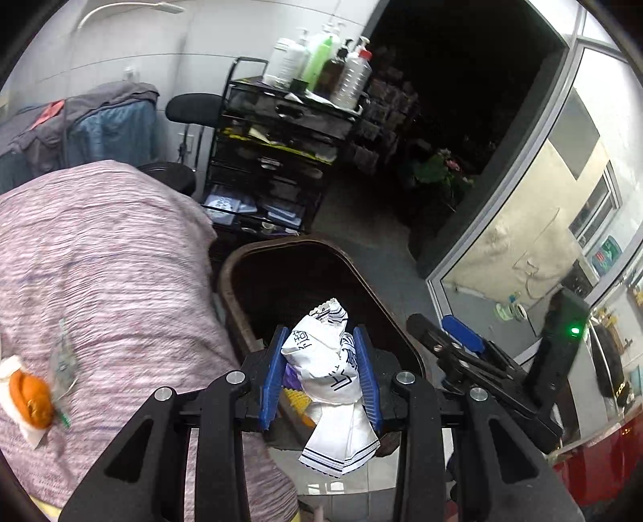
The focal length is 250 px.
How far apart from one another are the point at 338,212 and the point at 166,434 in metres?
1.933

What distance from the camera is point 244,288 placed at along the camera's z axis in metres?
0.355

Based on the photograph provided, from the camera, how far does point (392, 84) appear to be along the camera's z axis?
6.467 ft

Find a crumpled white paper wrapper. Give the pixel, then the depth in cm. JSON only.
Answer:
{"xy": [328, 361], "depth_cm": 10.1}

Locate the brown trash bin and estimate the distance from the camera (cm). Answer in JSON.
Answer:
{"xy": [382, 313], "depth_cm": 34.9}

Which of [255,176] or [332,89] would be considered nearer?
[332,89]

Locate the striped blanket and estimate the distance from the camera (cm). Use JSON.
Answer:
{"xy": [113, 257], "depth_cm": 16.4}

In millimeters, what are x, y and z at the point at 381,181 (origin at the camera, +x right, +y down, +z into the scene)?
(708, -1070, 2803)

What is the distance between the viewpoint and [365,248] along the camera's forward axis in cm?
167.5

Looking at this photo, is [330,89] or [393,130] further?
[393,130]

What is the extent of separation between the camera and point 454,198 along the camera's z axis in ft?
5.911

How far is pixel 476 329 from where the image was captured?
4.482ft

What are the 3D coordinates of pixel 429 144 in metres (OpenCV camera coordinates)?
(1.307, -1.525, 2.534)

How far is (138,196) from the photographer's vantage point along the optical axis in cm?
22.4

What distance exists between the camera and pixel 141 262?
0.584ft

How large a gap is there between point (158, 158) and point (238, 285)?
3.484 ft

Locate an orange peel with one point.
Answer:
(30,400)

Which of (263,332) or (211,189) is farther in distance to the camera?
(211,189)

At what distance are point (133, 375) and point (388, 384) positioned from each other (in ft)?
0.530

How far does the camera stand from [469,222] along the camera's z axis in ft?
4.086

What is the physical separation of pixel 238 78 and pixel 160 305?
40.85 inches
